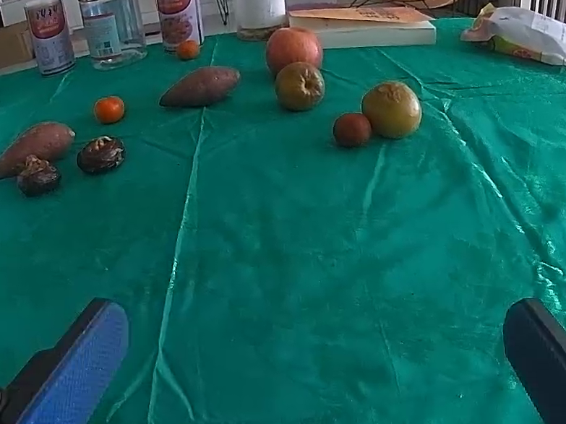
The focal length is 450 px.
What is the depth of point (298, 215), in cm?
30.9
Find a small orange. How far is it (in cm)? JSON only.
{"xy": [108, 110], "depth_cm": 43.2}
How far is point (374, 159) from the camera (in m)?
0.362
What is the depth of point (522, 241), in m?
0.273
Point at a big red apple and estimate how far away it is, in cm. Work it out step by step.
Pixel: (294, 50)
Opposite edges: (265, 53), (321, 45)
Apparent span = sqrt((321 - 265)^2 + (53 - 45)^2) = 57 px
Real span: about 6.3 cm
Distance from the camera = focal length * real span / apparent span = 450 * 6.3 / 57 = 49.7 cm
